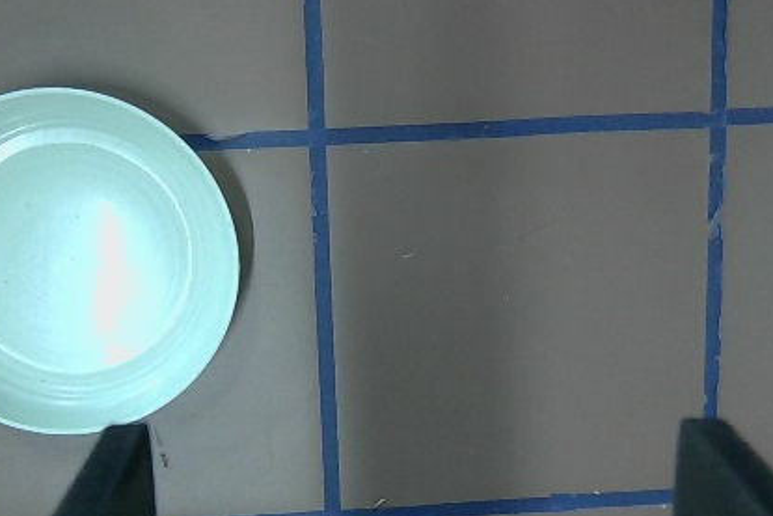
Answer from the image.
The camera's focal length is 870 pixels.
> Is the plate at (60, 258) within a radius of 80 cm around the gripper fingertips?
A) No
B) Yes
B
